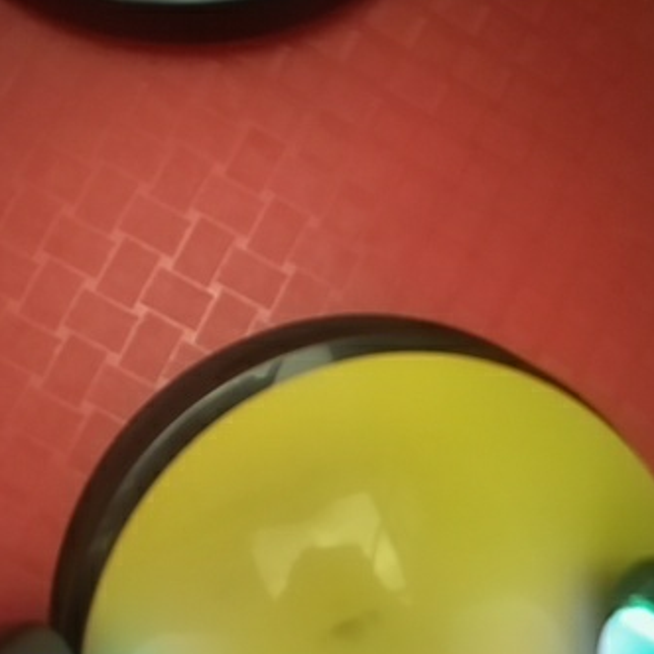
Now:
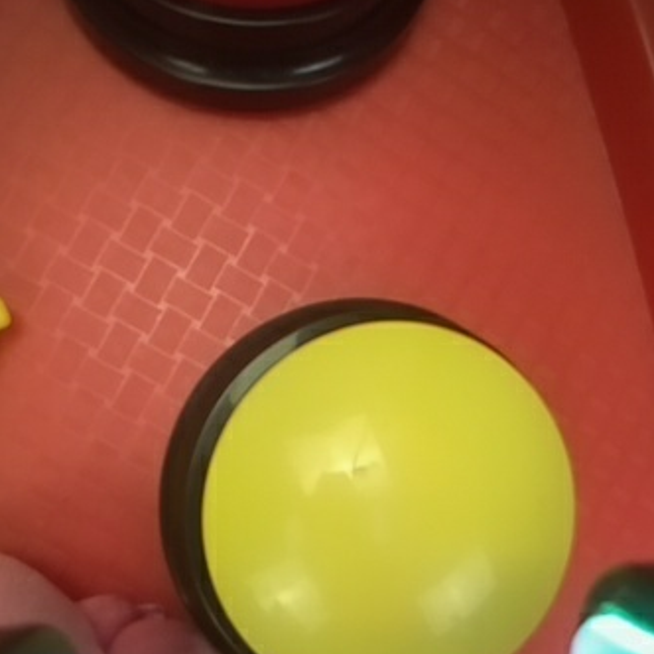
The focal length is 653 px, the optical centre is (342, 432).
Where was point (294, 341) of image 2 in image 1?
[242, 389]
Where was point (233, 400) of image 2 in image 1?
[137, 493]
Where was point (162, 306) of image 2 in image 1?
[62, 333]
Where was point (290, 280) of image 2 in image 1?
[253, 290]
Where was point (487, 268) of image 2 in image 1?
[545, 266]
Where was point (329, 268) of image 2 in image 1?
[313, 271]
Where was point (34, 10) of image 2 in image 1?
out of view
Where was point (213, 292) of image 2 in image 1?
[138, 310]
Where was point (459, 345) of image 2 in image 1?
[527, 387]
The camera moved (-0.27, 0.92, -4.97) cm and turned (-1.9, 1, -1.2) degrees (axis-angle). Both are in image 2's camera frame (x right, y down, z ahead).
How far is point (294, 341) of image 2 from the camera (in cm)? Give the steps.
Same point in image 1: (242, 389)
Lens distortion: small
Corrected for the turn = (242, 389) rotated by (1.9, -1, 1.2) degrees = (231, 365)
Disparity in x = 231 − 294 = -63 px
Pixels from centre = 231 − 342 = -111 px
Depth = (focal length × move right − pixels from centre × move ahead) / disparity = (653 × (-0.27) − (-111) × (-4.97)) / (-63) = (-176.31 − 551.67) / (-63) = -727.98 / (-63) = 11.6 cm
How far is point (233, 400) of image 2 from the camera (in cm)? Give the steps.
Same point in image 1: (137, 493)
Lens distortion: small
Corrected for the turn = (137, 493) rotated by (1.9, -1, 1.2) degrees = (124, 467)
Disparity in x = 124 − 233 = -109 px
Pixels from centre = 124 − 342 = -218 px
Depth = (focal length × move right − pixels from centre × move ahead) / disparity = (653 × (-0.27) − (-218) × (-4.97)) / (-109) = (-176.31 − 1083.46) / (-109) = -1259.77 / (-109) = 11.6 cm
